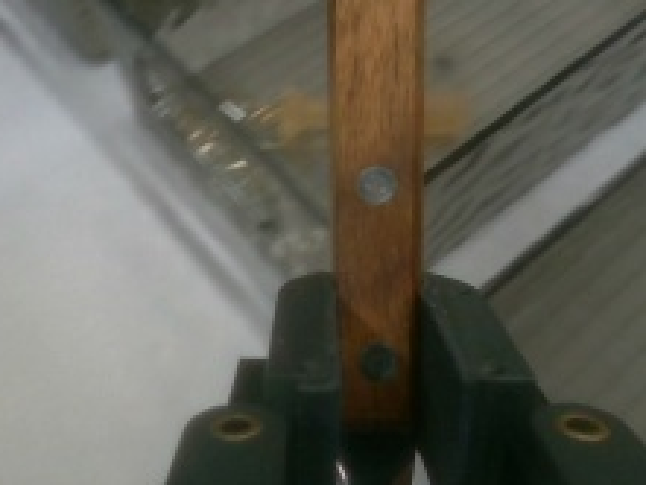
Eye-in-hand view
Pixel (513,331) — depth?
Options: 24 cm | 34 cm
24 cm
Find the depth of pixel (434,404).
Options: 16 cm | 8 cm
8 cm
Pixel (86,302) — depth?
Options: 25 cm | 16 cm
25 cm
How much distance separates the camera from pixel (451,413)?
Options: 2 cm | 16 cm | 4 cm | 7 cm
7 cm
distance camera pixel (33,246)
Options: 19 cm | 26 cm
26 cm
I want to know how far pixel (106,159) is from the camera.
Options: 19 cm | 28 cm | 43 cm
28 cm
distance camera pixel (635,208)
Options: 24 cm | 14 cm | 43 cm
24 cm
